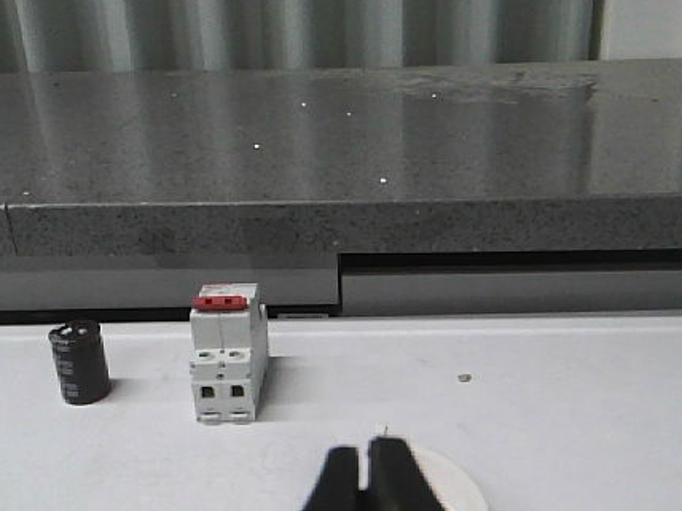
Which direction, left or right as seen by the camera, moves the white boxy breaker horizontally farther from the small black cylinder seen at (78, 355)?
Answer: right
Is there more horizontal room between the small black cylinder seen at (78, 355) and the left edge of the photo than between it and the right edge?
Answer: no
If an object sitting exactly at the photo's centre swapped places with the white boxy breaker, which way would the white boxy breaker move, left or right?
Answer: right
